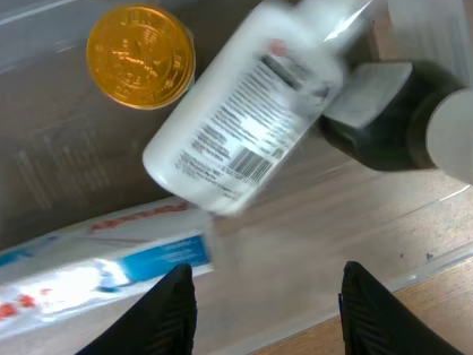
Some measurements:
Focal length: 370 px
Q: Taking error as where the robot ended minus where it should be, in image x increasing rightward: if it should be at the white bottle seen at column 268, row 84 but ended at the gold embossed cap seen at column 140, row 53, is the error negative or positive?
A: negative
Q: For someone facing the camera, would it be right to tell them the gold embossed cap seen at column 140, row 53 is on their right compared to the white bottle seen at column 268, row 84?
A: yes
